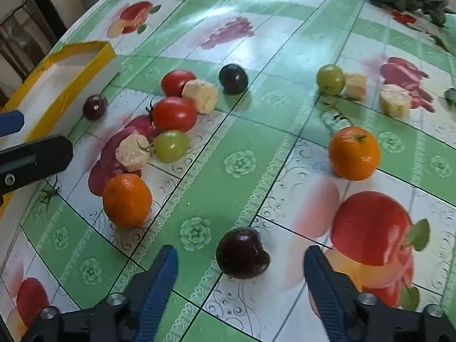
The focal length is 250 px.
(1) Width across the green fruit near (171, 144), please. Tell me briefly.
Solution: Looks like 1.1 inches.
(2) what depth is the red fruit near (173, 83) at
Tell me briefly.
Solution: Approximately 7.8 inches.
